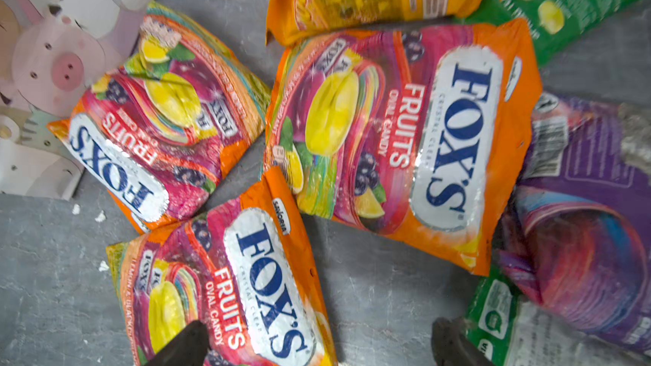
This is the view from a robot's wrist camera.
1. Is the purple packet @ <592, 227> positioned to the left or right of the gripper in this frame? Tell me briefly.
Right, I think.
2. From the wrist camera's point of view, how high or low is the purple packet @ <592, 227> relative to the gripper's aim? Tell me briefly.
You need 1.6 centimeters up.
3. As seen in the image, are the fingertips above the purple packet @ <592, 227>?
No.
